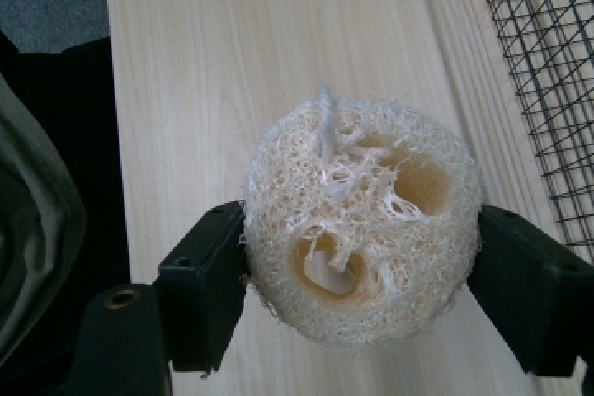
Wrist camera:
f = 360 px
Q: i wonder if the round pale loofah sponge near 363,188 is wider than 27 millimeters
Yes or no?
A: Yes
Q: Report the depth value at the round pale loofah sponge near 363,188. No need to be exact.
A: Approx. 7 centimeters
